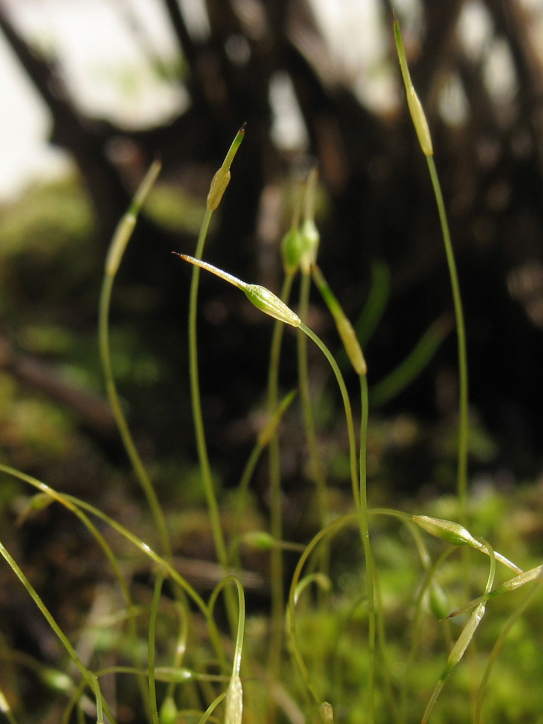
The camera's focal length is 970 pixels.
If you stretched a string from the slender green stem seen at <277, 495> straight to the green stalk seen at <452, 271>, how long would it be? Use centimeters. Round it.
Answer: 1 cm
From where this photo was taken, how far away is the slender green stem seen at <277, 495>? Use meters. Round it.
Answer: 0.03 m
